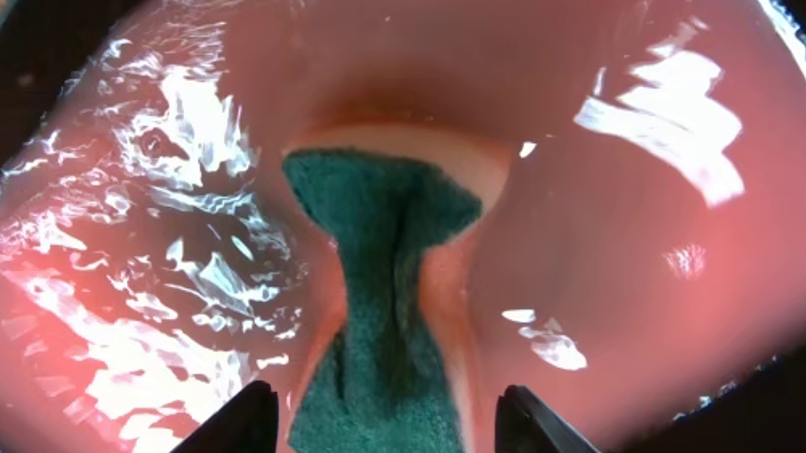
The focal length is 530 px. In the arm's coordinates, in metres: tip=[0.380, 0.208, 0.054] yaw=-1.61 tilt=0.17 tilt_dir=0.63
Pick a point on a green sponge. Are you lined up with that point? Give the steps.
Green sponge: at (376, 426)
Where the gripper would land: (394, 335)
Offset right in the image: about -0.004 m
Offset up in the image: about -0.025 m
Image right, in the arm's axes = (cos(yaw), sin(yaw)) = (cos(-1.61), sin(-1.61)) = (-0.039, -0.999)
Image up, in the arm's axes = (-sin(yaw), cos(yaw)) = (0.999, -0.039)
Move = offset right * image right + offset up * image up = -0.004 * (-0.039, -0.999) + (-0.025) * (0.999, -0.039) = (-0.025, 0.005) m
New position = tip + move = (0.380, 0.208) + (-0.025, 0.005) = (0.355, 0.213) m
Distance to move = sqrt((-0.025)^2 + 0.005^2) = 0.025 m
Lined up (within 0.02 m)? 0.025 >= 0.02, so no
